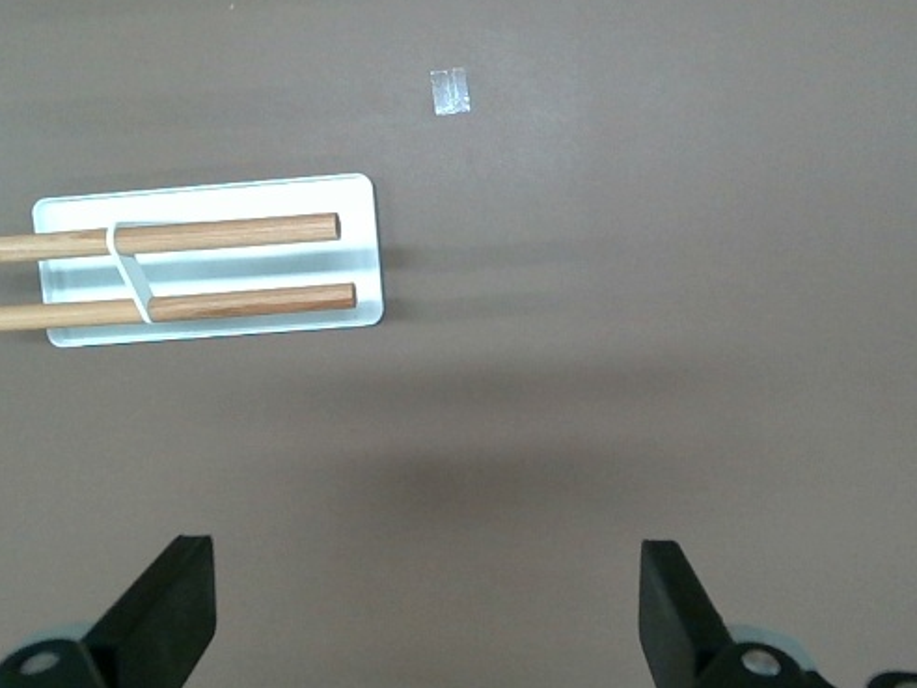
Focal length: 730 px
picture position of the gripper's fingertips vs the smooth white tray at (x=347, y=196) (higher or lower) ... Lower.
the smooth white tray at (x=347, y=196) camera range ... 500mm.
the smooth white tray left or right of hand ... Left.
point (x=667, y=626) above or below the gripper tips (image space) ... Below.
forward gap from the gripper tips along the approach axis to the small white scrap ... 348mm.
